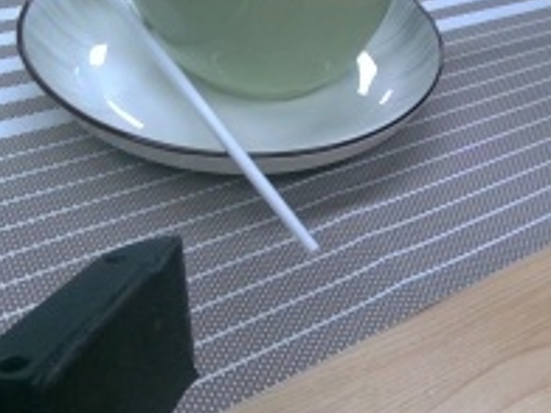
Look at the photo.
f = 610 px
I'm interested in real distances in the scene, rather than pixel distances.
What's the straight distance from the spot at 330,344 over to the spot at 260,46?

They're about 115 mm apart.

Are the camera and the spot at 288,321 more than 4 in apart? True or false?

True

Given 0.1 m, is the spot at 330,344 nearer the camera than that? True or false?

False

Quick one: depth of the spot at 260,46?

It's about 239 mm away.

